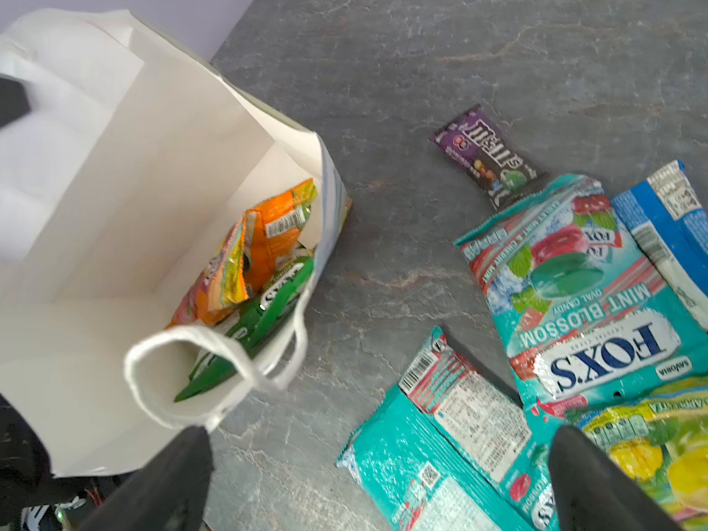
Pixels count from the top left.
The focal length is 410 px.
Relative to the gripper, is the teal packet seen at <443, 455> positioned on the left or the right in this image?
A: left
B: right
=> B
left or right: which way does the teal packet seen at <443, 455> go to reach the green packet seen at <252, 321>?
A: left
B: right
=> A
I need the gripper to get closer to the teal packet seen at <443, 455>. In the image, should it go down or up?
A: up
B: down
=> B
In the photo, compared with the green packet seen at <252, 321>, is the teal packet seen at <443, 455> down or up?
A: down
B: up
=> A
